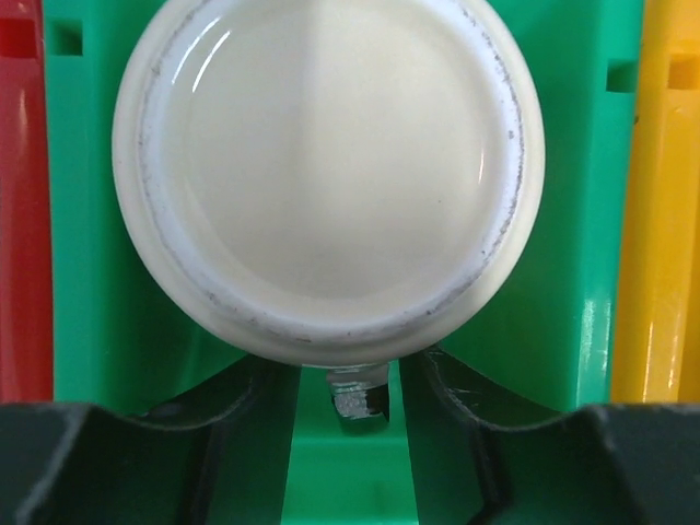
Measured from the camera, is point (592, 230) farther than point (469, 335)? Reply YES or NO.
NO.
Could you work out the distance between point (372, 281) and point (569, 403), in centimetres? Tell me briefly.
~5.8 centimeters
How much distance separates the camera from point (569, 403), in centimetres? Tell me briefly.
Around 9.9 centimeters.
